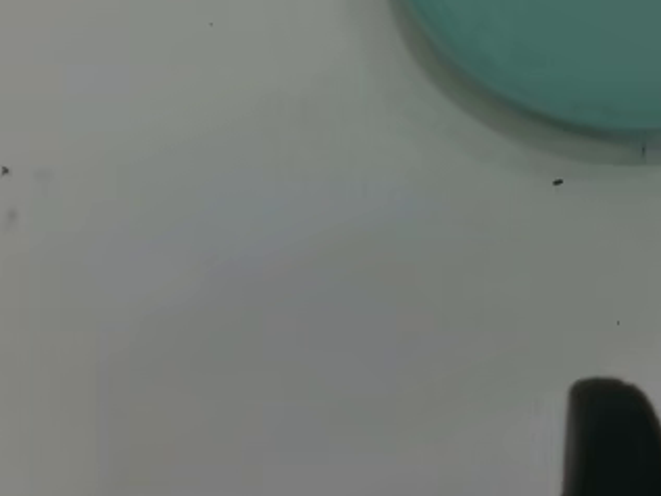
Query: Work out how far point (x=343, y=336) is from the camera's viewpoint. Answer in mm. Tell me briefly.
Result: About 460 millimetres from the camera.
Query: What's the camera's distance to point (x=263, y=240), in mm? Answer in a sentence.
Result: It's about 480 millimetres away.
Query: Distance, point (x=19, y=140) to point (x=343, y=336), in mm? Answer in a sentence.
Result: It's about 156 millimetres.
